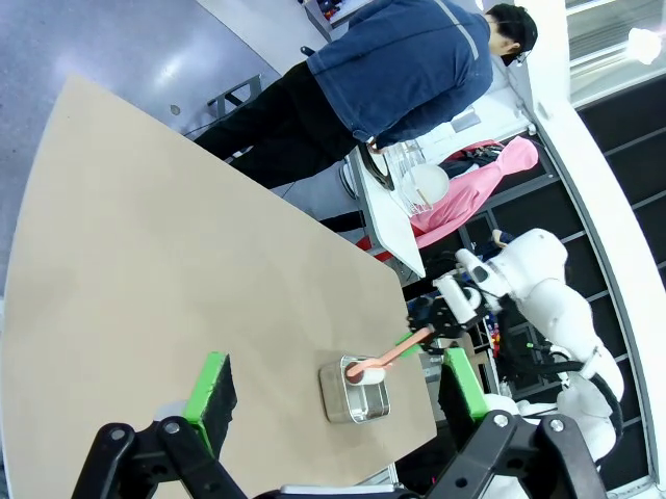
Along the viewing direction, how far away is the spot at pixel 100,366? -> 319 mm
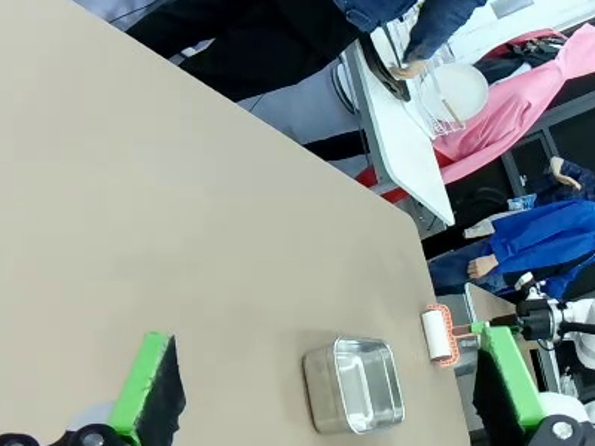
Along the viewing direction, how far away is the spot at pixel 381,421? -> 731 mm
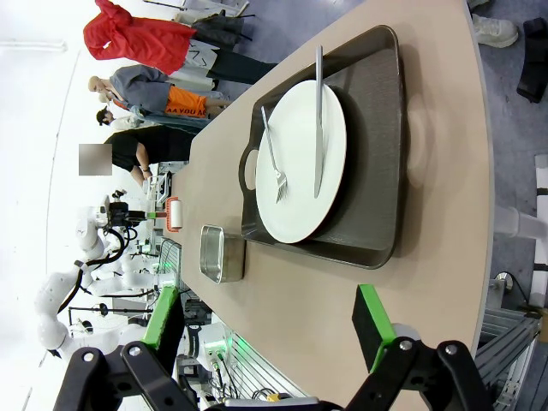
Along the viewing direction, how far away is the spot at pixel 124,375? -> 86 mm
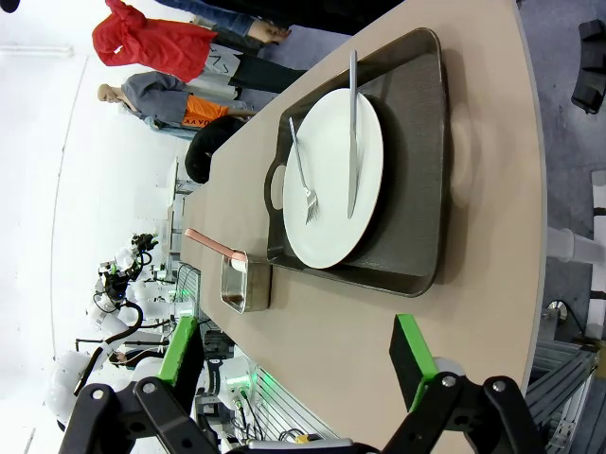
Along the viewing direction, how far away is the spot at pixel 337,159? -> 474 mm
